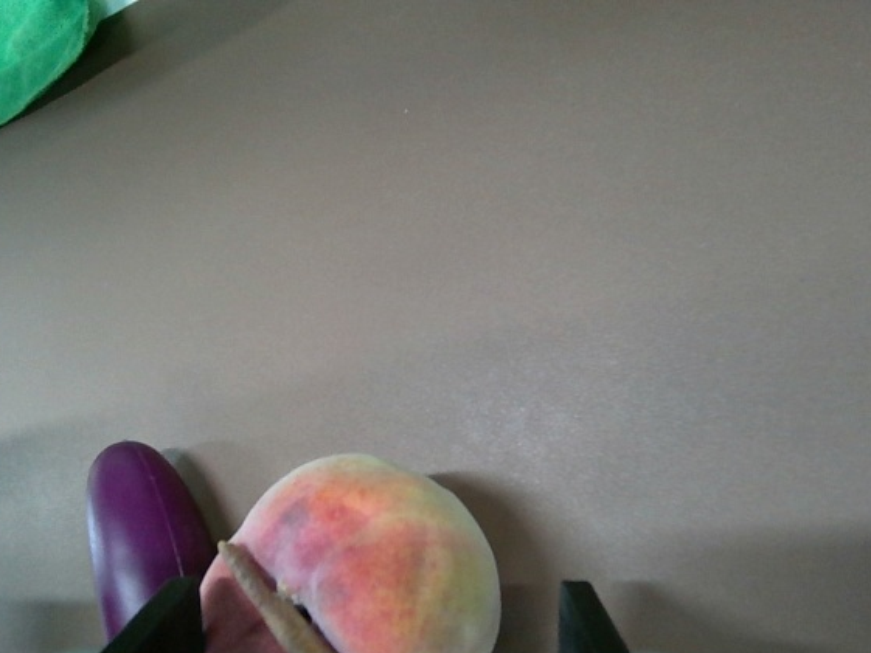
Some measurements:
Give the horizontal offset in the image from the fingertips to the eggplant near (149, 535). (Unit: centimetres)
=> 8.4 centimetres to the left to line up with the eggplant near (149, 535).
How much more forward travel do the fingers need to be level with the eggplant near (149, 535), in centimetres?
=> 4.1 centimetres from the fingertips.
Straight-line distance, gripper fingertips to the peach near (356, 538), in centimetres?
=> 3.6 centimetres away.
